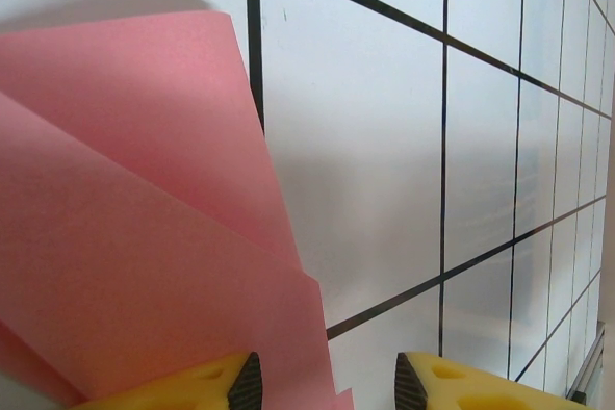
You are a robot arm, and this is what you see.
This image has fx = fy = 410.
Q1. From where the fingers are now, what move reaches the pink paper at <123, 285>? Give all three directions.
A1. 3.7 cm to the left / 2.9 cm up / 0.8 cm back

